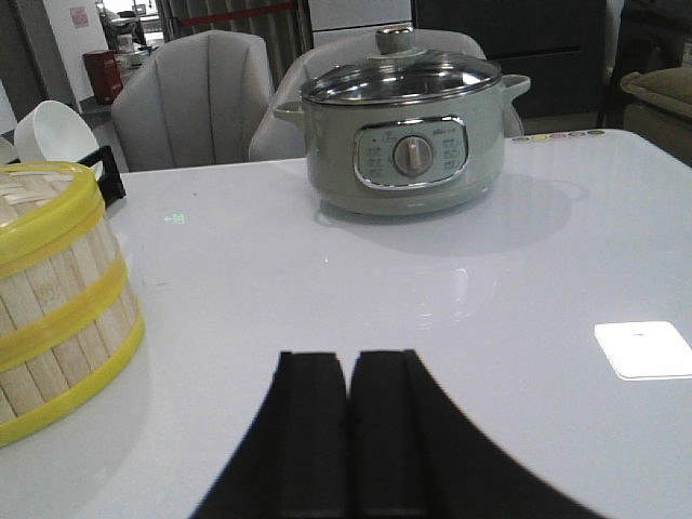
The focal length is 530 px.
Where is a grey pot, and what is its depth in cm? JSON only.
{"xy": [403, 135], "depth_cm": 54.2}
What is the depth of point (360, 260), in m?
0.54
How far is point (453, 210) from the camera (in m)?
0.62
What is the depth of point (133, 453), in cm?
34.3
